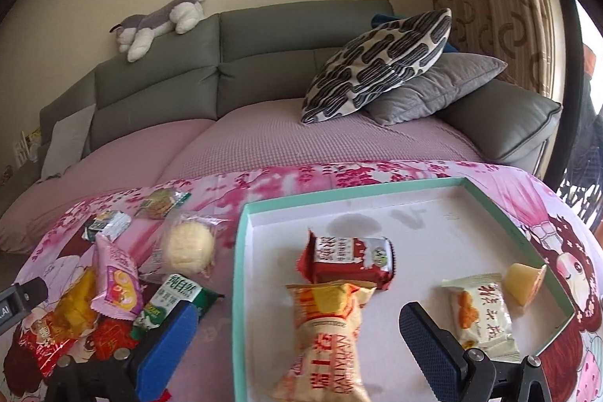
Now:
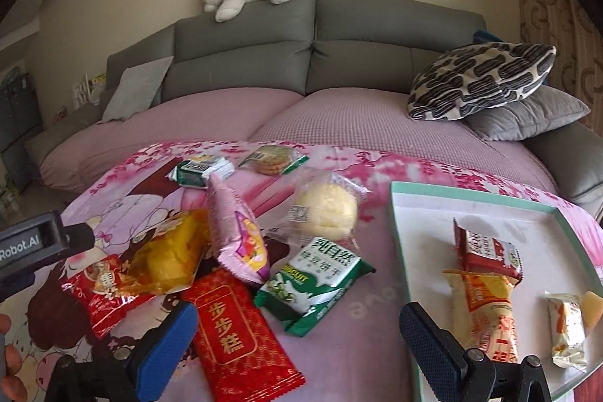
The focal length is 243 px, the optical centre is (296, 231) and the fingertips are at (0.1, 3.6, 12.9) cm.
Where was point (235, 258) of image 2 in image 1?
[107, 304]
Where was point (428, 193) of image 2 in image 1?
[292, 205]
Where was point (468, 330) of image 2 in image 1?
[295, 349]
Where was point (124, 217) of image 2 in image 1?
[55, 279]
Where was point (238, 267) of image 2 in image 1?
[111, 310]
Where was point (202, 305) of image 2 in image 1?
[103, 342]
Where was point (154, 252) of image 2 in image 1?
[63, 307]
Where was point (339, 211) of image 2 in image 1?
[188, 247]
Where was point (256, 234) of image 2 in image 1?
[125, 281]
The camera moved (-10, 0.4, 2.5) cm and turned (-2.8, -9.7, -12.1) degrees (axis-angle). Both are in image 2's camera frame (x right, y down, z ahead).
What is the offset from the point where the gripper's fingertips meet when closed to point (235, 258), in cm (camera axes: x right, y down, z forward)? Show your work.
Match in image 1: (107, 304)
Lens distortion: too large to triangulate
Depth ≈ 15.1 cm
Right of the camera = (x - centre x) * depth / focal length = (235 - 296) * 15.1 / 243 = -3.8 cm
Down from the camera = (y - centre y) * depth / focal length = (258 - 231) * 15.1 / 243 = 1.7 cm
From the fingertips = (right, down, depth) - fingertips = (-3.8, 1.7, 15.1) - (0.1, 3.6, 12.9) = (-3.9, -1.9, 2.2) cm
Between the fingers? no
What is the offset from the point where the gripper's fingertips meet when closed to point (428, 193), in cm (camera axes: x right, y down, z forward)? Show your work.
Match in image 1: (292, 205)
Lens distortion: too large to triangulate
Depth ≈ 23.3 cm
Right of the camera ≈ 14.3 cm
Down from the camera ≈ -4.1 cm
From the fingertips = (right, down, depth) - fingertips = (14.3, -4.1, 23.3) - (0.1, 3.6, 12.9) = (14.2, -7.7, 10.4) cm
Between the fingers? no
